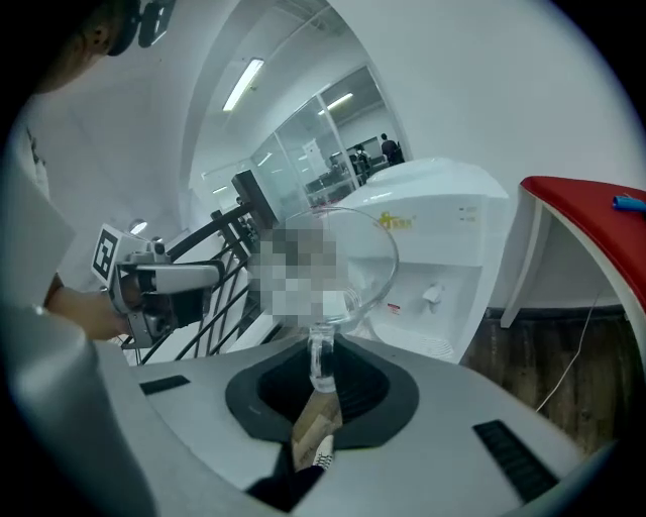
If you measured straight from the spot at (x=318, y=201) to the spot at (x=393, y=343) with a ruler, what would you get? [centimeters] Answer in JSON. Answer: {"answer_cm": 318}
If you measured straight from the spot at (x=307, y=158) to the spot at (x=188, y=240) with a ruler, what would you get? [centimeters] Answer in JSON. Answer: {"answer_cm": 267}
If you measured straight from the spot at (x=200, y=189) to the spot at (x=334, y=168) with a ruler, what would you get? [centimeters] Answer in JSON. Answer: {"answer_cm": 282}
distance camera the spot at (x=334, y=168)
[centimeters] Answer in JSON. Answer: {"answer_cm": 256}
